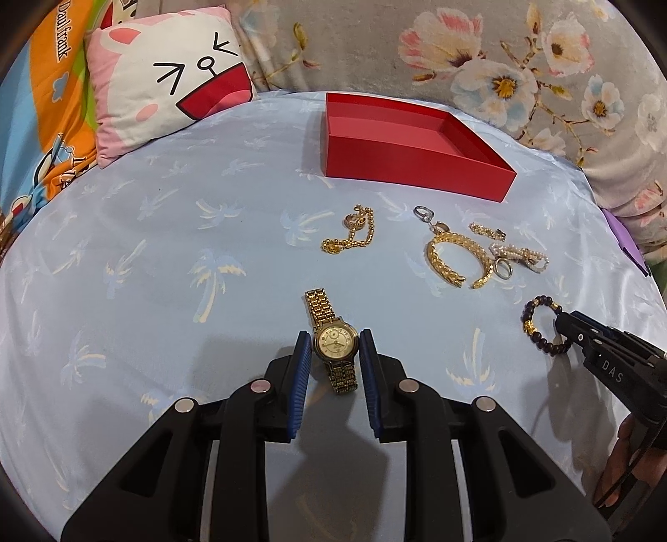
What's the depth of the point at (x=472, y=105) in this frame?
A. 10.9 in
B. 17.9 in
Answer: B
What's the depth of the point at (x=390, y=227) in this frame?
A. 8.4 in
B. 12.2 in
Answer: A
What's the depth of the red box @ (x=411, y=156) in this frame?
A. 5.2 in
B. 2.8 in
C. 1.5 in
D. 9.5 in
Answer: D
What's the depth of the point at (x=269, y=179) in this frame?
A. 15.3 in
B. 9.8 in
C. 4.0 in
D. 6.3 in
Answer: B
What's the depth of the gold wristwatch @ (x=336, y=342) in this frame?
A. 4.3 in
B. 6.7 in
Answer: A
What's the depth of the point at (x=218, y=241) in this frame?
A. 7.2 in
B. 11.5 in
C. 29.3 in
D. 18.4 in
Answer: A
